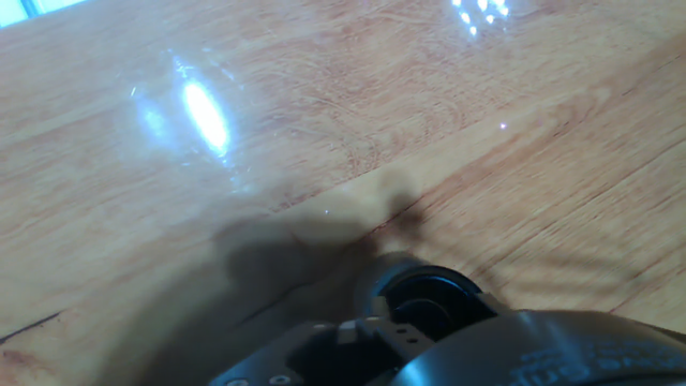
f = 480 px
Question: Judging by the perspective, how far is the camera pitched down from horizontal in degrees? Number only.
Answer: 76

